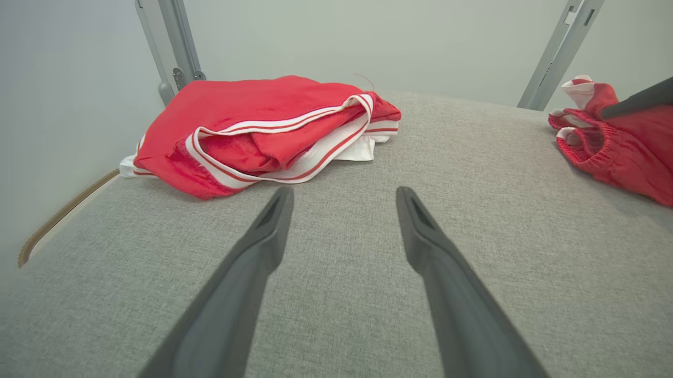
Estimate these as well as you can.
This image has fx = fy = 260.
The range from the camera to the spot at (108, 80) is 0.543 m.
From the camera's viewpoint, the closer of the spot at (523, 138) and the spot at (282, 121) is the spot at (282, 121).
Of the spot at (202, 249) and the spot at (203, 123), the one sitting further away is the spot at (203, 123).
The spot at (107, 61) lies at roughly 0.532 m from the camera.
